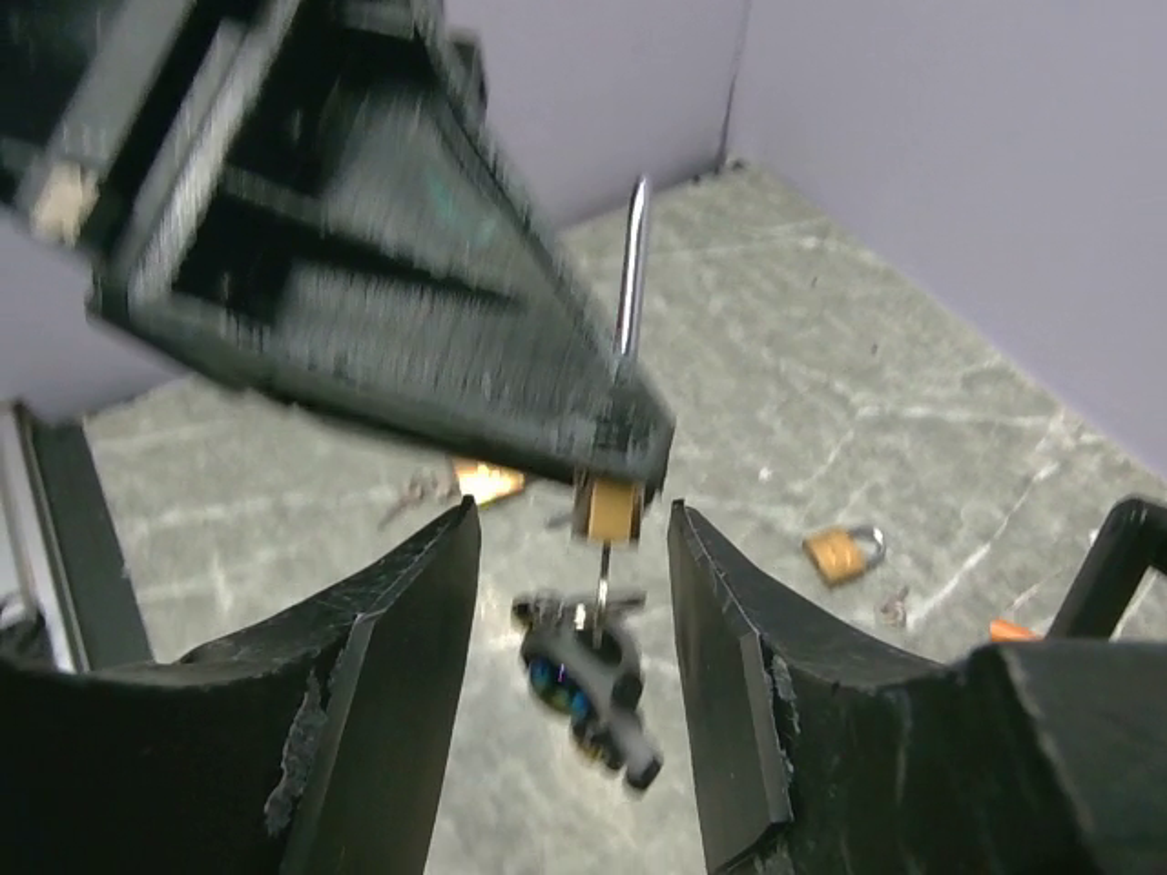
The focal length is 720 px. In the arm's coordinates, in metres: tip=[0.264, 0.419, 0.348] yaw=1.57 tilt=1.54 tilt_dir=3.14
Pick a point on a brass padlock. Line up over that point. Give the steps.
Brass padlock: at (845, 555)
Going straight down, the gripper lands at: (571, 522)
Offset right in the image ≈ 0.187 m
Offset up in the image ≈ 0.169 m, after correcting for the viewing angle (in raw pixels, the point is below the landing spot)
Image right, in the arm's axes = (cos(yaw), sin(yaw)) = (cos(1.57), sin(1.57)) = (0.001, 1.000)
Image up, in the arm's axes = (-sin(yaw), cos(yaw)) = (-1.000, 0.001)
Move = offset right * image right + offset up * image up = 0.187 * (0.001, 1.000) + 0.169 * (-1.000, 0.001) = (-0.169, 0.187) m
Goal = tip + move = (0.264, 0.419) + (-0.169, 0.187) = (0.095, 0.606) m
Length of the move = sqrt((-0.169)^2 + 0.187^2) = 0.252 m
Lined up to begin with (within 0.02 m)? 0.252 >= 0.02, so no
